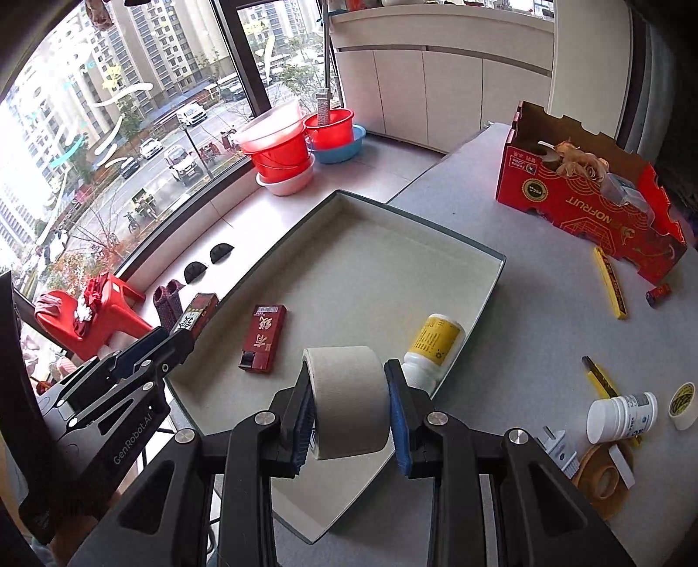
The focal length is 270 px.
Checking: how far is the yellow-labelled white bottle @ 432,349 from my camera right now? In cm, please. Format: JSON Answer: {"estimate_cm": 18.6}
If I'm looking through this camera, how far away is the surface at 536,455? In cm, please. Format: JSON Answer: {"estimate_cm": 5.2}
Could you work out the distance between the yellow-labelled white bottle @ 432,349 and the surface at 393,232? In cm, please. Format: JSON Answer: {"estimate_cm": 15.7}
